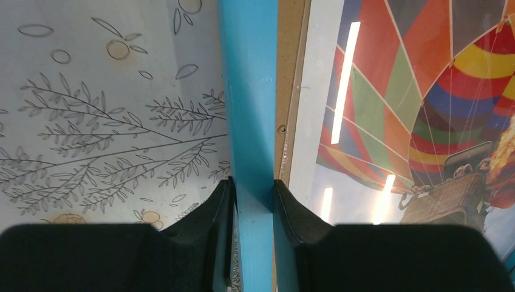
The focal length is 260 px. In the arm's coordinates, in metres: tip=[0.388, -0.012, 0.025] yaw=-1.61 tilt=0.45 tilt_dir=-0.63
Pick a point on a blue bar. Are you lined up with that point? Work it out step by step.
Blue bar: pixel (247, 16)
Where the gripper would land: (254, 181)
Error right in the image ≈ -0.007 m
Error up in the image ≈ 0.085 m
Image right, in the arm's axes = (cos(yaw), sin(yaw)) = (cos(-1.61), sin(-1.61)) = (-0.039, -0.999)
Image up, in the arm's axes = (-sin(yaw), cos(yaw)) = (0.999, -0.039)
Move = error right * image right + error up * image up = -0.007 * (-0.039, -0.999) + 0.085 * (0.999, -0.039) = (0.085, 0.004) m
Target = tip + move = (0.388, -0.012) + (0.085, 0.004) = (0.473, -0.008) m
Length of the move = sqrt(0.085^2 + 0.004^2) = 0.085 m
Lined up (within 0.02 m)? 0.085 >= 0.02, so no
